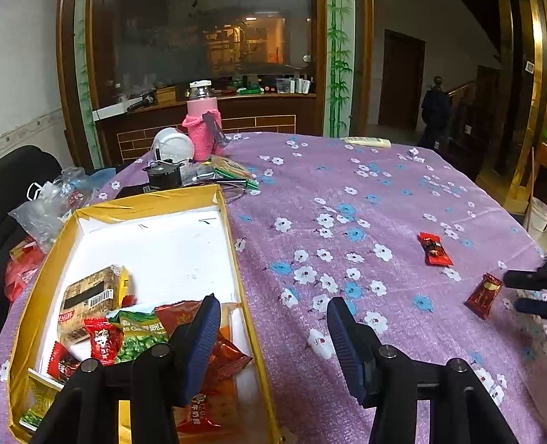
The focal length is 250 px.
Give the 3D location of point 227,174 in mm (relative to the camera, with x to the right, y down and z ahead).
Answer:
(-77, -81, 414)

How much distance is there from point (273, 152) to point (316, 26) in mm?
922

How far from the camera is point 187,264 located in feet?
0.88

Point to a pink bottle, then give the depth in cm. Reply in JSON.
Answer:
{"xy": [199, 124], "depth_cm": 49.6}

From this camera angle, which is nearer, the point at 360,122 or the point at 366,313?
the point at 366,313

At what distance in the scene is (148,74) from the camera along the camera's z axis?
1.16 meters

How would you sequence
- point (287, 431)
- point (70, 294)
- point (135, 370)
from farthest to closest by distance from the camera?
point (70, 294)
point (287, 431)
point (135, 370)

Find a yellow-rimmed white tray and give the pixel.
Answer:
(232, 232)

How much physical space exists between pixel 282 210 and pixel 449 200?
34.8 cm

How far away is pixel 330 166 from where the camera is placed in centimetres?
52.2

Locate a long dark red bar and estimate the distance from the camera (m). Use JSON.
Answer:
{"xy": [484, 295], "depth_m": 0.213}

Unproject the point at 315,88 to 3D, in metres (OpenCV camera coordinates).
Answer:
(0.209, -0.676, 1.132)

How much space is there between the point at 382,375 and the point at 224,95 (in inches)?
52.57

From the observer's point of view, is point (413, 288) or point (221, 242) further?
point (221, 242)

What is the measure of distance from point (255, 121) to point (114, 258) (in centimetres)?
107.6

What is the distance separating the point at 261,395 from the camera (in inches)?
5.81

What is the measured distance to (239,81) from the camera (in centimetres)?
124.7

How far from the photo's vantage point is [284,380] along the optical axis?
0.548 feet

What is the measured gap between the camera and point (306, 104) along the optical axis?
115.9 cm

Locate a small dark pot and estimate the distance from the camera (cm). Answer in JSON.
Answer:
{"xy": [164, 172], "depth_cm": 38.1}

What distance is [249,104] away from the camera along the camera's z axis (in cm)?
114.0
